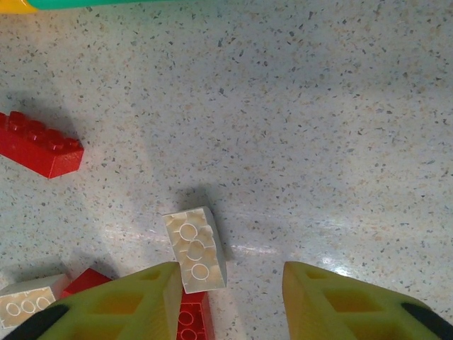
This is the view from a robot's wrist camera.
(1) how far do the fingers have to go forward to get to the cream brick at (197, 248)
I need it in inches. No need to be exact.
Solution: The cream brick at (197, 248): 3 inches.
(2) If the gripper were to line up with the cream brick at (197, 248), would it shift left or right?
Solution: Should be left.
